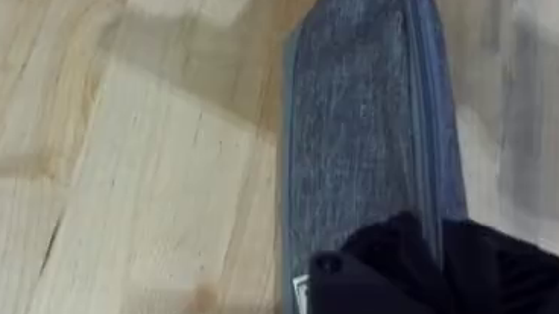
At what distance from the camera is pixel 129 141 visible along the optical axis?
0.309 m

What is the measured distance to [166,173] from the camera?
0.301 metres

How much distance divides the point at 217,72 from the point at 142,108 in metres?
0.048

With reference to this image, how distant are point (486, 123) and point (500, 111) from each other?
0.012 metres

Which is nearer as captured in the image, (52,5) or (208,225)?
(208,225)

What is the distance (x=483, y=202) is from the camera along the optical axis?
292 millimetres

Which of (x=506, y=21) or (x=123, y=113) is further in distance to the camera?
(x=506, y=21)

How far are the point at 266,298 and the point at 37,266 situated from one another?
0.386ft

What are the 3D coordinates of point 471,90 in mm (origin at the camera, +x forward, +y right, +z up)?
(319, 111, 38)

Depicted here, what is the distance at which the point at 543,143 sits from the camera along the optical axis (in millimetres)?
305

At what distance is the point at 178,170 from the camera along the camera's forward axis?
0.302 metres

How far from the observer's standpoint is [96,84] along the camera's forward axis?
0.324 metres

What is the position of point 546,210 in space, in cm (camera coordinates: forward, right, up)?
(29.0, 14.2, -2.8)

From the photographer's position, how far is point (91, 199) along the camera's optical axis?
11.65 inches

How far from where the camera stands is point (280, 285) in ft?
0.906

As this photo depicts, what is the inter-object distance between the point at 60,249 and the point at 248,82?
13.6 cm

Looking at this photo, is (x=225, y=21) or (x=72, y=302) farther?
(x=225, y=21)
